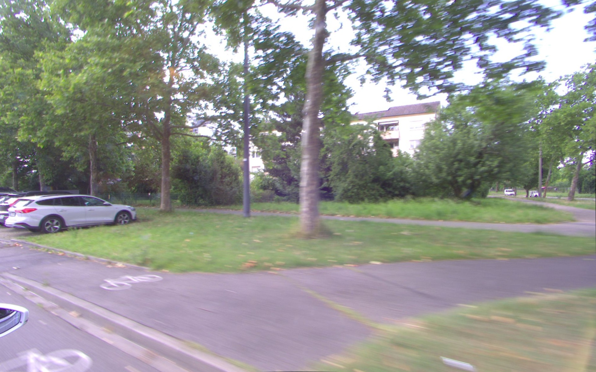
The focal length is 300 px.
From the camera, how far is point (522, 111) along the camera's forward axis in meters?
9.25

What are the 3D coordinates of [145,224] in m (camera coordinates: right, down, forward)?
(-6.31, 1.29, 12.56)

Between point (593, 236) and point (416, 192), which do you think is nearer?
point (593, 236)

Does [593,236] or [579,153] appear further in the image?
[579,153]

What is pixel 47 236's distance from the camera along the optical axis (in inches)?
392

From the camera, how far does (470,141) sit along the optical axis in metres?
20.4

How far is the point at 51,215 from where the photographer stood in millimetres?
11858

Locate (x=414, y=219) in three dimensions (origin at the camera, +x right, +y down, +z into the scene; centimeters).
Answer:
(578, 133, 1517)

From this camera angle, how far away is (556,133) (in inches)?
1571

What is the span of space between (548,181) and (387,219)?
54775mm

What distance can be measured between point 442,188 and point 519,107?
14531 millimetres

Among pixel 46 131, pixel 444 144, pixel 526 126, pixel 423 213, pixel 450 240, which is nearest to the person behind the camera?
pixel 450 240

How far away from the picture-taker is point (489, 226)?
12611 millimetres

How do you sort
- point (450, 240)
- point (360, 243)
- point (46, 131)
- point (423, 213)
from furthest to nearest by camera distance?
1. point (423, 213)
2. point (46, 131)
3. point (450, 240)
4. point (360, 243)

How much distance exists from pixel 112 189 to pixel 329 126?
36805 millimetres

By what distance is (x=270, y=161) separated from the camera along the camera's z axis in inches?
784

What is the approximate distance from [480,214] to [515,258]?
928 centimetres

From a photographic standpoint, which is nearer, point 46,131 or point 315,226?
point 315,226

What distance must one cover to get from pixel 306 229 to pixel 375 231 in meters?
2.90

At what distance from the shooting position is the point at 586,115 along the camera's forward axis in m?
32.3

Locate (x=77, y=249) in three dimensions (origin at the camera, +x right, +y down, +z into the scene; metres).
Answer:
(-5.68, 1.44, 7.84)

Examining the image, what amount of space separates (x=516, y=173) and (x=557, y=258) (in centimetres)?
1582

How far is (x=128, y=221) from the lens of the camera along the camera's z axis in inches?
562
